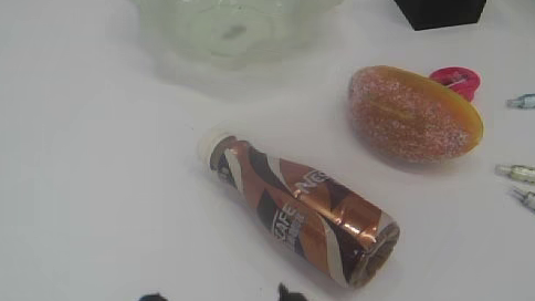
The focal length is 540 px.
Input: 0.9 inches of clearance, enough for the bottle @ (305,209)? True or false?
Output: false
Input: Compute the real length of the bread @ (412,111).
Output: It measures roughly 4 inches.
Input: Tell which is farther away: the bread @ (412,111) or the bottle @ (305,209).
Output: The bread sits farther back.
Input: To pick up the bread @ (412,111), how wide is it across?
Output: Probably around 3 inches.
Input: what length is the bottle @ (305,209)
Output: 6 inches end to end.
